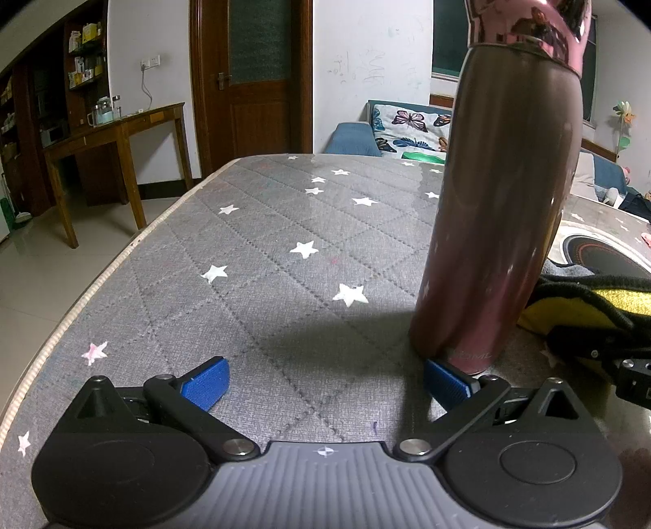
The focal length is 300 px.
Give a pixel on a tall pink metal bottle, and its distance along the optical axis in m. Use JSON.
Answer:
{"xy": [501, 212], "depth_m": 0.102}

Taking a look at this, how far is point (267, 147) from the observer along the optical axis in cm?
222.0

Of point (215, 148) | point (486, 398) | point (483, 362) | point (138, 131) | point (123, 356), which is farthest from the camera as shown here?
point (215, 148)

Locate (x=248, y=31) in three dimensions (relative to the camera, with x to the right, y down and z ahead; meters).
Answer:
(-0.585, -1.917, 1.619)

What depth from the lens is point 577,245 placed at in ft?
1.034

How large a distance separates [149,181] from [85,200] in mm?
1038

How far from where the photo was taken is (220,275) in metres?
0.231

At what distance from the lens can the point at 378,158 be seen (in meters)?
0.517

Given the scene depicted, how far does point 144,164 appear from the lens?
6.650 feet

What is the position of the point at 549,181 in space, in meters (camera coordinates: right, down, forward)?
(0.084, -0.040, 0.086)

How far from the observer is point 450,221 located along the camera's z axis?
0.404ft

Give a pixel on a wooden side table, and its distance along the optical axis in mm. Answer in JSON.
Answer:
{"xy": [114, 134], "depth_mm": 1171}

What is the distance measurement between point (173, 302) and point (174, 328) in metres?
0.028

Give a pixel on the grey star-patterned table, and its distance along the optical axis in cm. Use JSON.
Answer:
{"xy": [252, 261], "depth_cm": 24.7}

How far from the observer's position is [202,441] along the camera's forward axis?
6.5 centimetres

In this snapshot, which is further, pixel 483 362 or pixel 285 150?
pixel 285 150

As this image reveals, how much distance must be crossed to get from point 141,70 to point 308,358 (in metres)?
2.601

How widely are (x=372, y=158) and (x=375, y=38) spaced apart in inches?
65.85

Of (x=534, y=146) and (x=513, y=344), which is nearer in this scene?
(x=534, y=146)

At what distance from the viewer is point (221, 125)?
2038 mm
